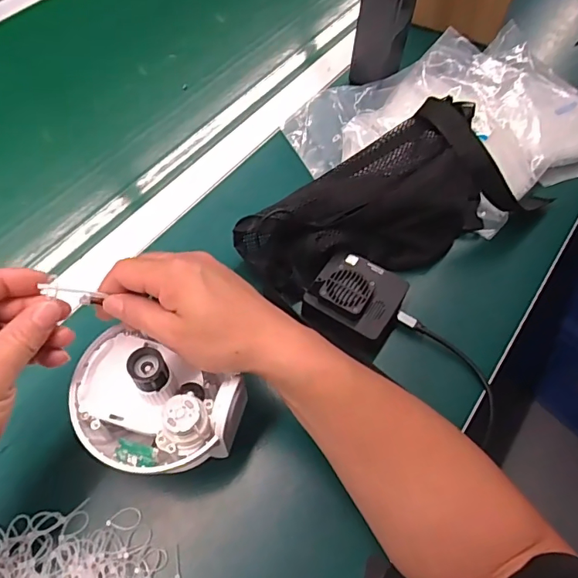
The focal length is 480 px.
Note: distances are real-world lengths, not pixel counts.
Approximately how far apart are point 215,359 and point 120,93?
46.5cm

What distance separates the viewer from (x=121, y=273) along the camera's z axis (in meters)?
0.323

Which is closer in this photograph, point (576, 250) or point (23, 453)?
point (23, 453)

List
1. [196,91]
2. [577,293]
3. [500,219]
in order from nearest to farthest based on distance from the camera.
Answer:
[500,219]
[196,91]
[577,293]

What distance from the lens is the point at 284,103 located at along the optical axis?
0.602m

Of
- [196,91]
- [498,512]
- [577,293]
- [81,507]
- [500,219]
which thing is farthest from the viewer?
[577,293]

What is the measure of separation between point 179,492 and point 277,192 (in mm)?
311

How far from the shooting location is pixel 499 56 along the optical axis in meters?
0.628

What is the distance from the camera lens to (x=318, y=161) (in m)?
0.551

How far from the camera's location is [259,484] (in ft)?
1.273

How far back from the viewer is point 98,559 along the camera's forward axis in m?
0.346

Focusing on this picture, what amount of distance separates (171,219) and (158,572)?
0.330m

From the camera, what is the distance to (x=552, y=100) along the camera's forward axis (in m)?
0.573

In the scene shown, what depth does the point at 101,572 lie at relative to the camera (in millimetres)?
340

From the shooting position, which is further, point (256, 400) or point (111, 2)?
point (111, 2)

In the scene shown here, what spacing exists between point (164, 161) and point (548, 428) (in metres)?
1.123

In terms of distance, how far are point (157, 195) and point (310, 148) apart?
0.598ft

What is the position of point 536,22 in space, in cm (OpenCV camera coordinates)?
(38.1, -41.1, 74.0)

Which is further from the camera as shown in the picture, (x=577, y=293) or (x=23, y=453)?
(x=577, y=293)

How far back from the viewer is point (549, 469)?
1266mm

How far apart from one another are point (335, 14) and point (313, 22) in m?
0.035

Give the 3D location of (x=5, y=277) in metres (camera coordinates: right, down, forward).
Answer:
(-0.175, -0.007, 0.297)

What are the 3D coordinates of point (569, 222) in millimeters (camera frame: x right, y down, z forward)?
(302, -72, 516)
